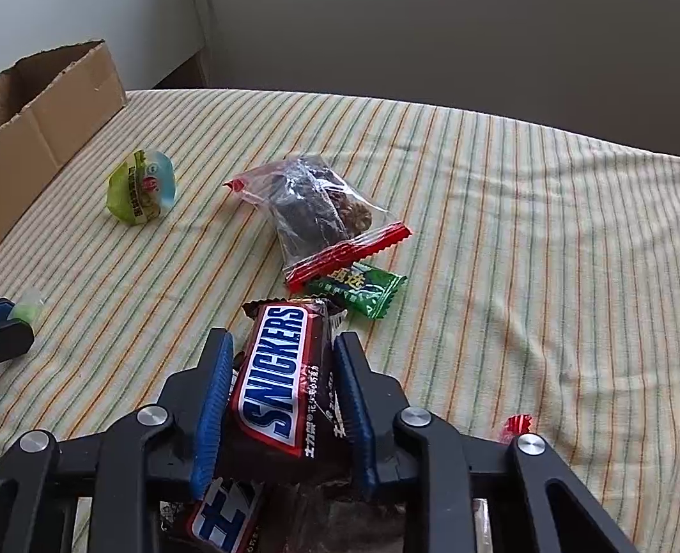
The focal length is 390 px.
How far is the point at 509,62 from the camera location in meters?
0.54

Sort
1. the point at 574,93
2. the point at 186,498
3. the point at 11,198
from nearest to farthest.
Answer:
the point at 186,498 → the point at 11,198 → the point at 574,93

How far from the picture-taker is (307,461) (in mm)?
90

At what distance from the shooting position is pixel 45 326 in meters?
0.16

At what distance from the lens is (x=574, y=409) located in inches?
5.11

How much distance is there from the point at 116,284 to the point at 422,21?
23.73 inches

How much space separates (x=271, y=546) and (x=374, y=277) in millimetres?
112

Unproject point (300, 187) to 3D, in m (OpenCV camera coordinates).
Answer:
(-0.017, -0.038, 0.163)

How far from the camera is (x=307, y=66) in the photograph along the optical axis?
663 millimetres

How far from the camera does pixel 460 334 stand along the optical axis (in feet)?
0.51

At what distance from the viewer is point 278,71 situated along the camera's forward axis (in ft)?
2.26

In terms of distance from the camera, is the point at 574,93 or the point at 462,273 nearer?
the point at 462,273

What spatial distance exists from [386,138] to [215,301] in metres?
0.14

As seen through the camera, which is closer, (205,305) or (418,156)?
(205,305)

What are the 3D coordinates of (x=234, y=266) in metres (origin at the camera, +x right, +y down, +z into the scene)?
(-0.048, -0.004, 0.177)

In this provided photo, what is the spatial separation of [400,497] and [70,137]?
30.1 centimetres

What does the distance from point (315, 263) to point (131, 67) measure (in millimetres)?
596

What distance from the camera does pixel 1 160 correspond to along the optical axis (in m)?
0.17

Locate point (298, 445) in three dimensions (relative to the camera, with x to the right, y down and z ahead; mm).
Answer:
(-9, 41, 89)

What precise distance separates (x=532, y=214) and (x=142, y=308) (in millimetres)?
199

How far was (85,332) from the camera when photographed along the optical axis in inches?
6.12

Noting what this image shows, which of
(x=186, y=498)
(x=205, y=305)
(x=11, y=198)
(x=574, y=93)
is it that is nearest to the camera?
(x=186, y=498)

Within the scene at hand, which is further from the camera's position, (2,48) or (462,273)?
(2,48)
